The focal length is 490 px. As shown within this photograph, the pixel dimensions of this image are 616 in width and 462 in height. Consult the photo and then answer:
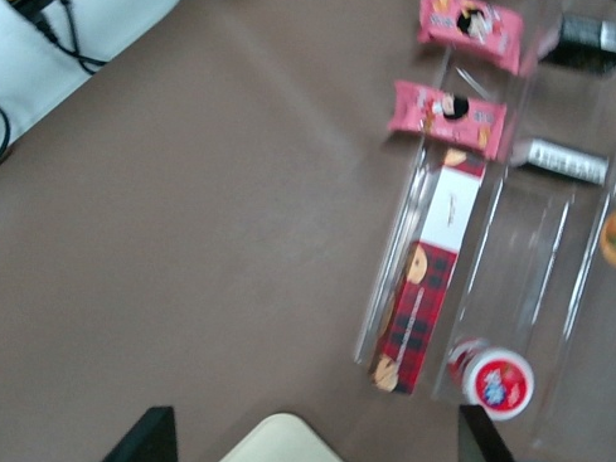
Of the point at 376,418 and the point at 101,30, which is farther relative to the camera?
the point at 101,30

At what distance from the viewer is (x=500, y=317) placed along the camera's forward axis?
54.2cm

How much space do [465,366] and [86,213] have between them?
0.462 meters

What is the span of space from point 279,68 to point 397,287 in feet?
0.982

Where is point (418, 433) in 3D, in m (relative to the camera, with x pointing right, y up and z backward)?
(0.129, -0.236, -0.547)

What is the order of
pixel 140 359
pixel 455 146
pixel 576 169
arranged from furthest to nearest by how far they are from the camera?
pixel 140 359 → pixel 455 146 → pixel 576 169

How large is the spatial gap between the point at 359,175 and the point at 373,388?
9.84 inches

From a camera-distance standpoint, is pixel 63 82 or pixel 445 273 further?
pixel 63 82

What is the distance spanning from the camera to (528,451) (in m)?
0.533

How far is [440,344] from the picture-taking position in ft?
1.785

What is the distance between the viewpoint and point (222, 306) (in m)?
0.577

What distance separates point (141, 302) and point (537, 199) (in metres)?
0.479

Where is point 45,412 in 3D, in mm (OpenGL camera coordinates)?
(-304, -212, -586)

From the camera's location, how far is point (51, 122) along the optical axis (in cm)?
61.0

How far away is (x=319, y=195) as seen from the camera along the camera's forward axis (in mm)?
576

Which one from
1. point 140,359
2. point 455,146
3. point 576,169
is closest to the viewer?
point 576,169

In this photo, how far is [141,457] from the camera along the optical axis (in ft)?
0.399

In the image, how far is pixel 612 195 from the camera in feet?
1.352

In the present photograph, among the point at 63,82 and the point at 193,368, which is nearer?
the point at 193,368

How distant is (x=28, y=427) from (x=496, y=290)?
56.8 cm

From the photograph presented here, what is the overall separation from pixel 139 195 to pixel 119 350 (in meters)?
0.183

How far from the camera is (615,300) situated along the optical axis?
1.443 feet

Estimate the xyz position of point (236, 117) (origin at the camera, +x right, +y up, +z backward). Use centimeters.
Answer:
(-8.4, 13.5, -59.1)
